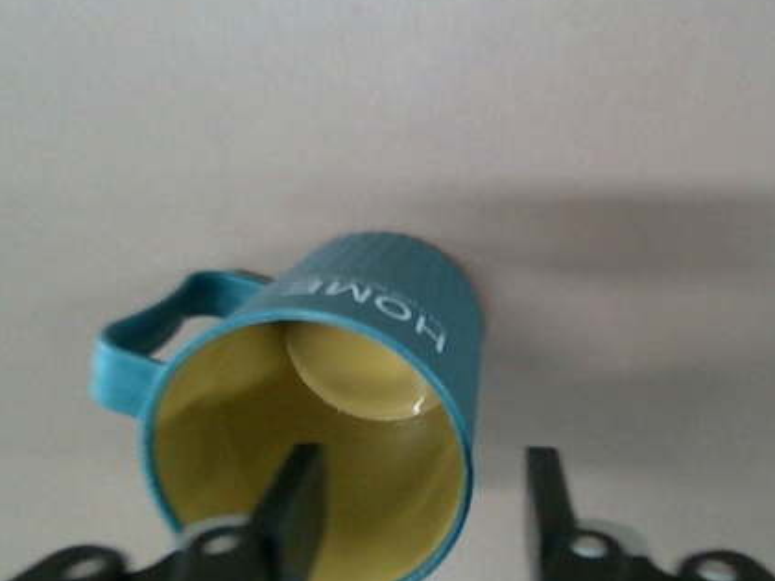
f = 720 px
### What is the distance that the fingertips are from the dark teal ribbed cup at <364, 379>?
104 millimeters.

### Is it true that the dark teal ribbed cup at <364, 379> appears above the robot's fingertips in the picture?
Yes.

